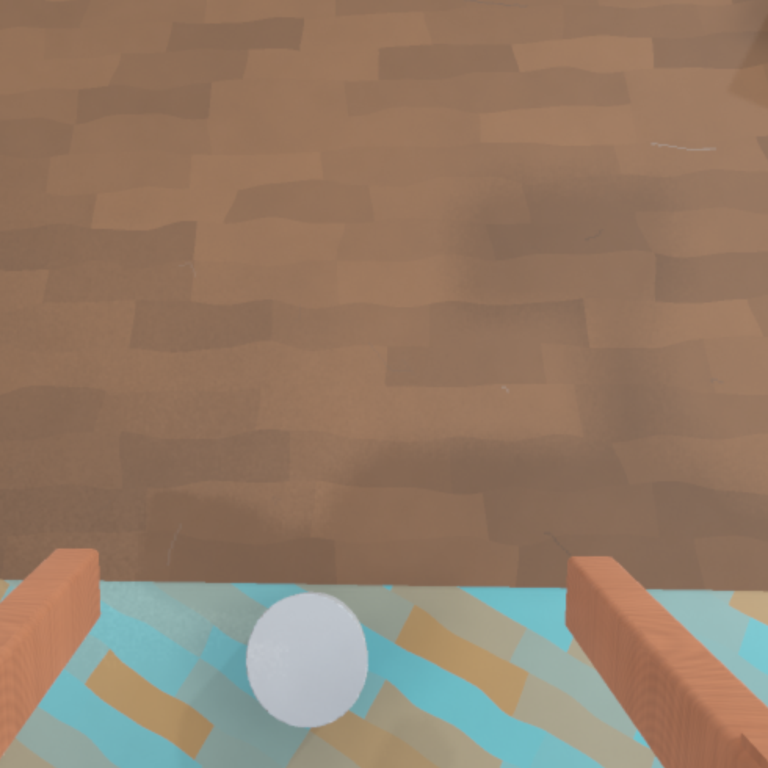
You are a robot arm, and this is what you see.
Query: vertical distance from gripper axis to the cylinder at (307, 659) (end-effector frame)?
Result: According to the wrist camera, the cylinder at (307, 659) sits relative to the claw's center line at 0.9 inches down.
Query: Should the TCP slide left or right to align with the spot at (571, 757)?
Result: To line up with the spot at (571, 757), the gripper must shift right.
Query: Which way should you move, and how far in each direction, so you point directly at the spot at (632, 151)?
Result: To aim the arm at the spot at (632, 151), jog it 4.2 inches to the right and 4.6 inches up.
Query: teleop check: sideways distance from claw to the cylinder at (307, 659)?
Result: With respect to the gripper tips, the lateral displacement of the cylinder at (307, 659) is 0.2 inches to the left.
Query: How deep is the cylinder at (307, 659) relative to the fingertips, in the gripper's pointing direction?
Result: The gripper's remaining advance to be level with the cylinder at (307, 659) is 0.3 inches.
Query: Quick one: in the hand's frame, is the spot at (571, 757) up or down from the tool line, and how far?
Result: In the tool frame, the up-or-down offset from the tool line to the spot at (571, 757) is 2.2 inches down.
